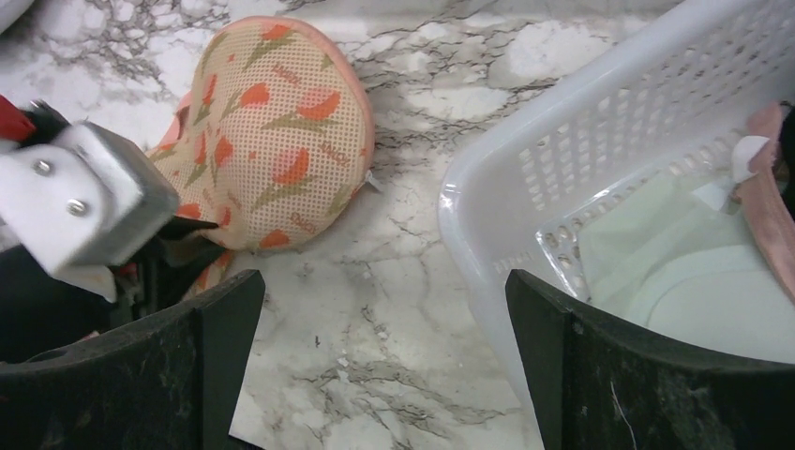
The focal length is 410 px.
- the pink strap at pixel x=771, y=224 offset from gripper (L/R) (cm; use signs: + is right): 20
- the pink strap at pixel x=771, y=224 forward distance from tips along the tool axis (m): 0.05
